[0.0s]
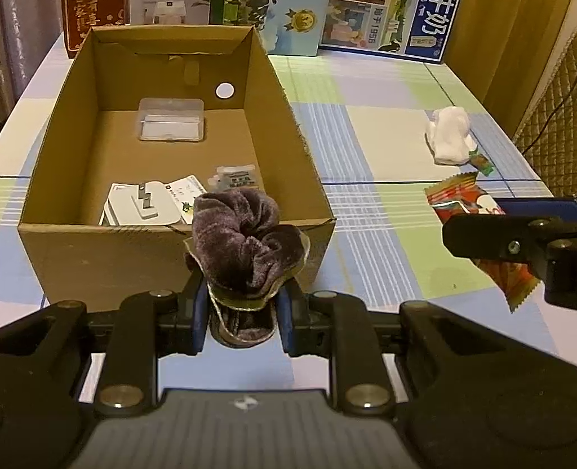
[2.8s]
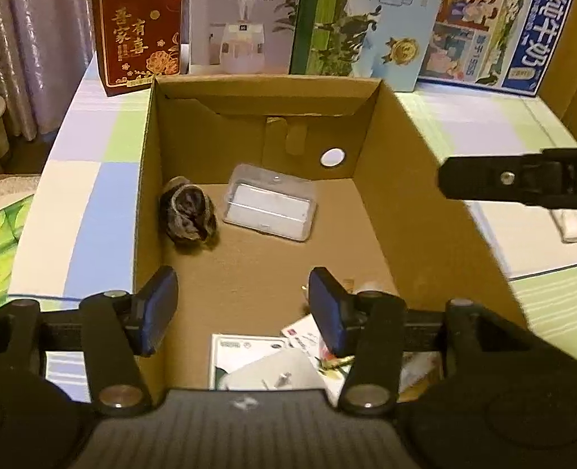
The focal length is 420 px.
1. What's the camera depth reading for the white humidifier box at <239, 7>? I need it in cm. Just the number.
45
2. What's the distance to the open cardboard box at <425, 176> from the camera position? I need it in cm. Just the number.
32
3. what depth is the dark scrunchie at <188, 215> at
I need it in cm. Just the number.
35
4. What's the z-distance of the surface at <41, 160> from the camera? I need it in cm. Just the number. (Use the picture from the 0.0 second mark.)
28
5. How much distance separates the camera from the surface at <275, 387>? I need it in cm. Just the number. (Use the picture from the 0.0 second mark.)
33
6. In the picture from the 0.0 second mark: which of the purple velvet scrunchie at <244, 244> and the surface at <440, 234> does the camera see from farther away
surface at <440, 234>
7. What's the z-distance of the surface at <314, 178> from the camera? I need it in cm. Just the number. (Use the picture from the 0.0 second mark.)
31
